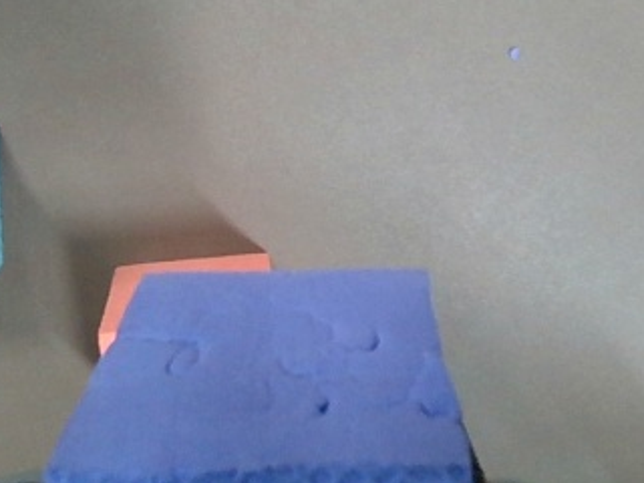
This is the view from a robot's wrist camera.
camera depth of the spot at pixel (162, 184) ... 31.0 cm
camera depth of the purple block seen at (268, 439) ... 12.0 cm
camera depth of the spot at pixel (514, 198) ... 33.1 cm
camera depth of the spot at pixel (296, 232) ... 32.5 cm
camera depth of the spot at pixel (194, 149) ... 30.7 cm
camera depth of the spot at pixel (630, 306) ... 35.8 cm
